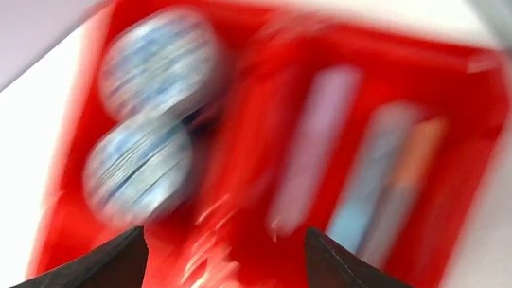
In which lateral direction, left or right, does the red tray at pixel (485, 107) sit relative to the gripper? right
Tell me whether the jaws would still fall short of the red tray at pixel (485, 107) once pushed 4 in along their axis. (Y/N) N
